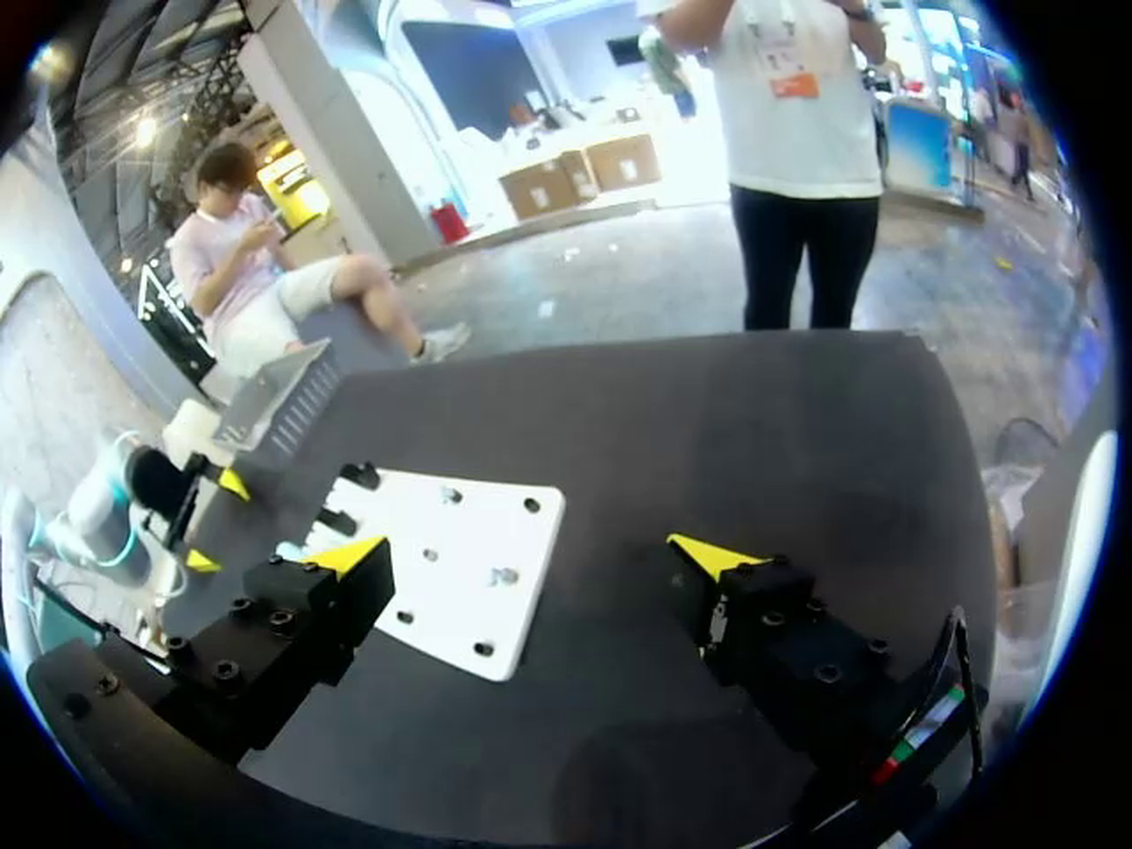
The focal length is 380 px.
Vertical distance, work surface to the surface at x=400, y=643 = 0 mm
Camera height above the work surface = 254 mm
